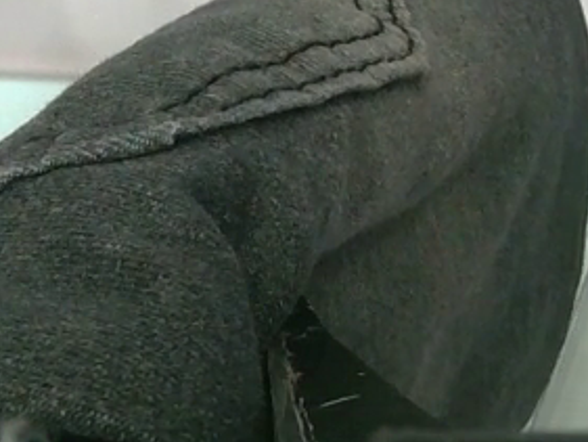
[request] Estimate how far from the lens the spot at pixel column 235, row 191 is. Answer in millimetres.
[reply] About 106 mm from the camera.
[request] Where in the image do you see the trousers, and how far from the camera (in millimetres)?
[reply] column 189, row 225, 98 mm
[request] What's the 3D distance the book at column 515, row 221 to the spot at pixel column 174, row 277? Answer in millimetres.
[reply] I can't spot any book.
